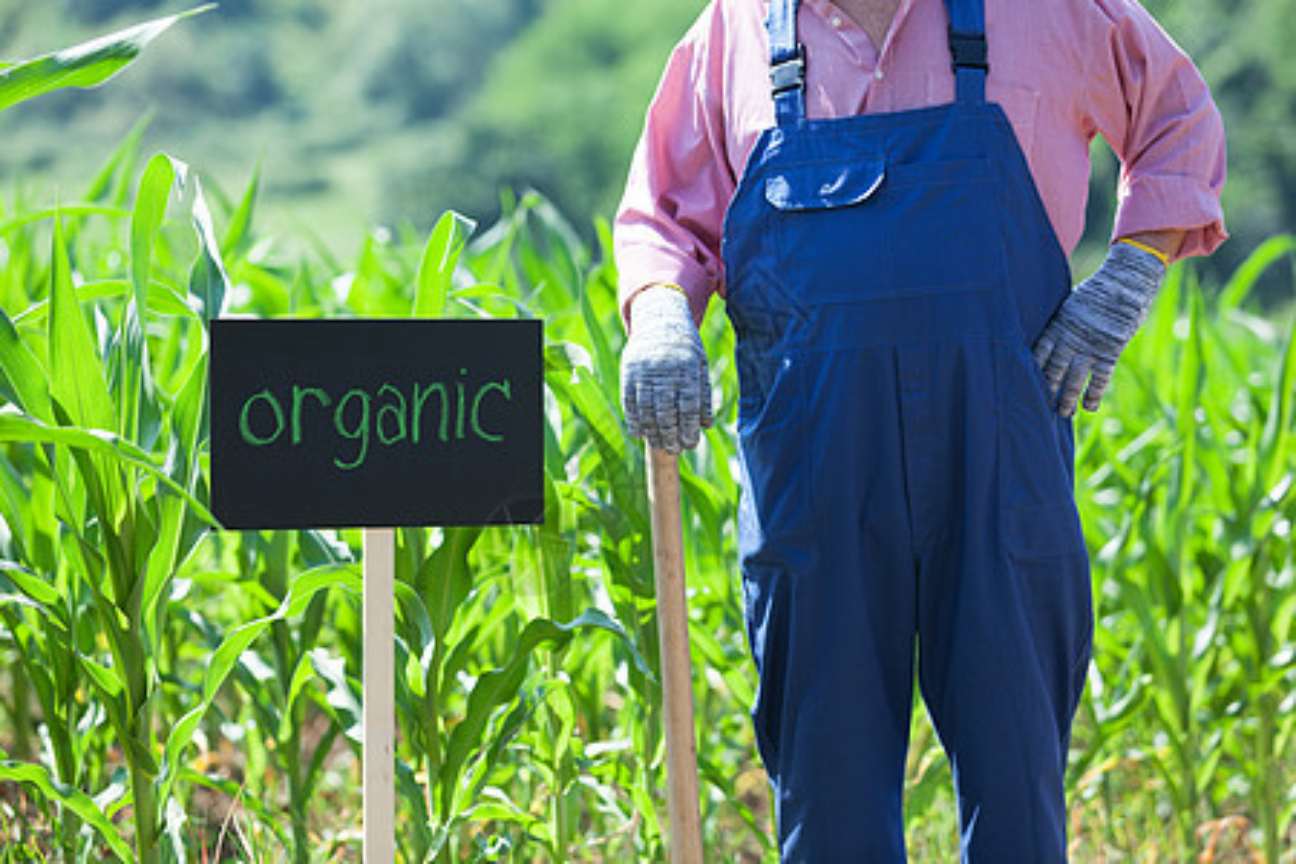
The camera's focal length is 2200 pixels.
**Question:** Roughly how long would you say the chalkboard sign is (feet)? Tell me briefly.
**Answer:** Approximately 1.3 feet.

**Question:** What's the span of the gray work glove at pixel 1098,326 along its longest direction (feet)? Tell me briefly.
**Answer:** Maybe 0.7 feet.

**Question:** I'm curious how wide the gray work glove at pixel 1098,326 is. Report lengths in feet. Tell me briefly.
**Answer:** About 0.3 feet across.

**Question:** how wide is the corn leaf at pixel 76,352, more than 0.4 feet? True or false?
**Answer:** false

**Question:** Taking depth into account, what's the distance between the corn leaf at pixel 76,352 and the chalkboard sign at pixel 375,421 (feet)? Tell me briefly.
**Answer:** About 1.3 feet apart.

